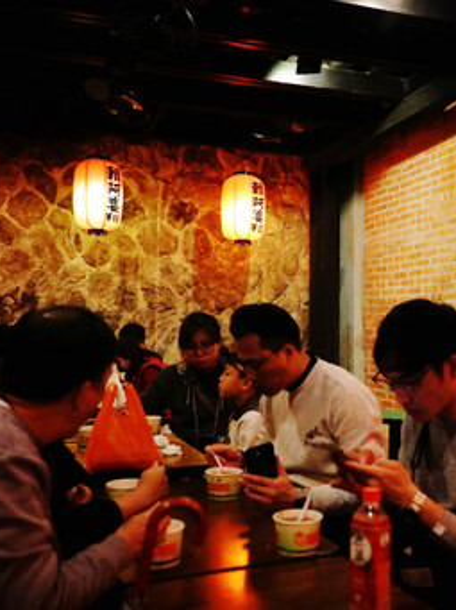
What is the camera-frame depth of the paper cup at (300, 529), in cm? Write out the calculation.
Opposite edges: (272, 518), (322, 518)
True size across the view ≈ 15.6 cm
Size in pixels = 322 - 272 = 50 px
Focal length ≈ 650 px
Distance from the camera = focal length · true size / size in pixels = 650 · 15.6 / 50 = 202.8 cm
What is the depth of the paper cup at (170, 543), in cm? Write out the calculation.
Opposite edges: (173, 518), (165, 569)
True size across the view ≈ 15.1 cm
Size in pixels = √((173 - 165)² + (569 - 518)²) = 52 px
Distance from the camera = focal length · true size / size in pixels = 650 · 15.1 / 52 = 188.8 cm
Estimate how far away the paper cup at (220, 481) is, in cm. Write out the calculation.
Opposite edges: (205, 483), (241, 483)
True size across the view ≈ 15.0 cm
Size in pixels = 241 - 205 = 36 px
Distance from the camera = focal length · true size / size in pixels = 650 · 15.0 / 36 = 270.8 cm
